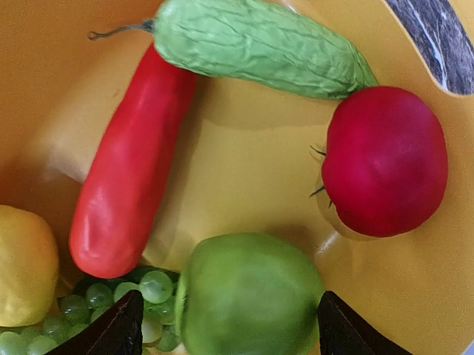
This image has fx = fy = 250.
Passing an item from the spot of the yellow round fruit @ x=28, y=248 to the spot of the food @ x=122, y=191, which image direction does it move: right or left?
right
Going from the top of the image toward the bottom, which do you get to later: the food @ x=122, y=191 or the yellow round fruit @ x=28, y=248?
the yellow round fruit
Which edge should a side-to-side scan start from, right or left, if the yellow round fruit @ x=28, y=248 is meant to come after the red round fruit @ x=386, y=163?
right
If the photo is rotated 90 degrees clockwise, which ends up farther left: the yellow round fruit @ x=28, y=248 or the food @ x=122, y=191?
the yellow round fruit
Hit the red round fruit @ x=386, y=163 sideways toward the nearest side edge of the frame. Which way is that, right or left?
right
